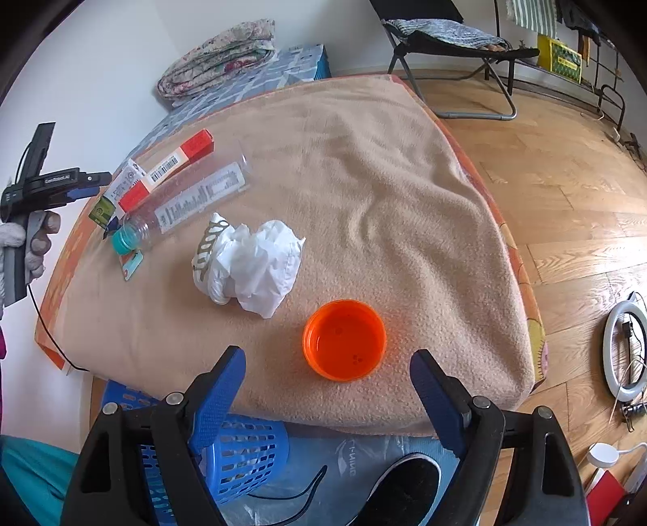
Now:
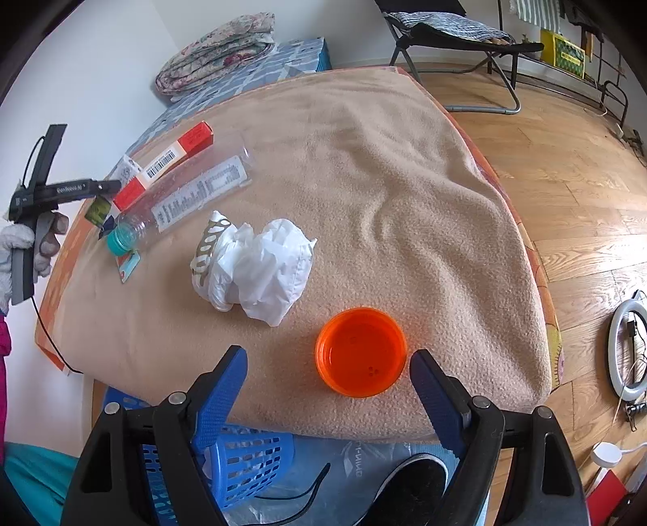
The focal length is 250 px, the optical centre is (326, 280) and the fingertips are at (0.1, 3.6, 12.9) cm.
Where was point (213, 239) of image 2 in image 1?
[213, 238]
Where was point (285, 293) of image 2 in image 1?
[277, 287]
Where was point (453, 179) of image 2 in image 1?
[437, 183]
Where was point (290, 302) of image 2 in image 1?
[282, 295]
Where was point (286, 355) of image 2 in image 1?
[277, 345]
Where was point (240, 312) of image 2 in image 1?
[236, 305]
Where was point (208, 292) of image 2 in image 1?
[208, 286]
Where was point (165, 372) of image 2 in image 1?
[167, 362]
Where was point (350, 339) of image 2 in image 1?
[336, 330]
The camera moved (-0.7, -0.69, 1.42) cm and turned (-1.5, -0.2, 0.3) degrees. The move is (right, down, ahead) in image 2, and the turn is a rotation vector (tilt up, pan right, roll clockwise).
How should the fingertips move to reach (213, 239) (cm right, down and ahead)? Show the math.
In image 1: (213, 238)
Lens distortion: small
Corrected for the turn = (213, 238) rotated by (1.5, 0.2, -0.3) degrees = (213, 232)
Disparity in y = 232 - 239 = -7 px, too small to triangulate
Depth ~ 14.5 cm
Right of the camera ~ -7.2 cm
Down from the camera ~ -2.6 cm
Offset = (right, down, depth) - fingertips = (-7.2, -2.6, 14.5) - (0.1, 3.6, 12.9) = (-7.3, -6.2, 1.6) cm
Would the fingertips close on that exact spot? no
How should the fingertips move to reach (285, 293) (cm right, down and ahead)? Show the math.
In image 1: (277, 287)
Lens distortion: small
Corrected for the turn = (277, 287) rotated by (1.5, 0.2, -0.3) degrees = (278, 281)
Disparity in y = 281 - 293 = -12 px
Pixels from centre = 281 - 280 = 1 px
Depth = (focal length * move down - pixels from centre * move ahead) / disparity = (250 * (-0.69) - 1 * 1.42) / (-12) = (-172.5 - 1.42) / (-12) = -173.92 / (-12) = 14.5 cm
Right of the camera = (x - centre x) * depth / focal length = (285 - 326) * 14.5 / 250 = -2.4 cm
Down from the camera = (y - centre y) * depth / focal length = (293 - 280) * 14.5 / 250 = 0.8 cm
Offset = (right, down, depth) - fingertips = (-2.4, 0.8, 14.5) - (0.1, 3.6, 12.9) = (-2.5, -2.8, 1.6) cm
Would the fingertips close on that exact spot? no
